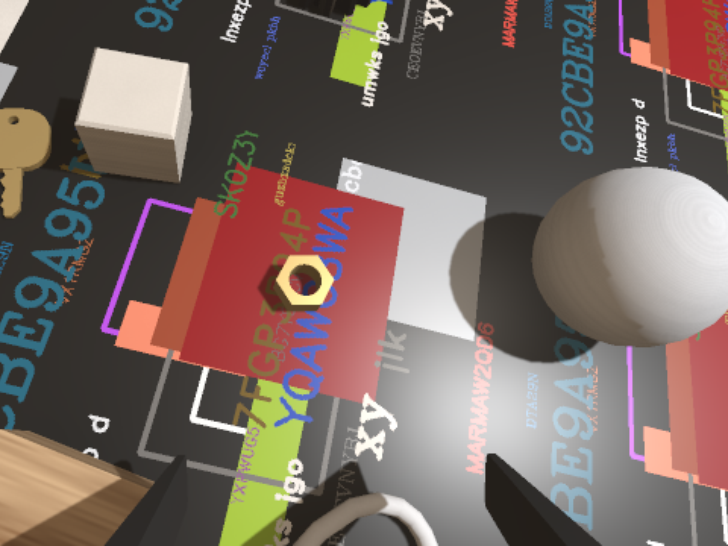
> What is the forward (approach-axis) distance from the jaw tips to the ball? [centimetres]
2.2
> how far ahead of the gripper tips is the nut along its axis
[centimetres]
5.9
> Sideways adjustment for the key? [centimetres]
left 12.1
> Is the separation between the block at (135, 116) and the tool tip below 8 centimeters?
No
> The ball is the target. How far do I shift sideways and vertically to align? [centimetres]
right 9.7, up 6.2
> Which direction and how far sideways to align the fingertips with the block at (41, 496)? [centimetres]
left 8.2
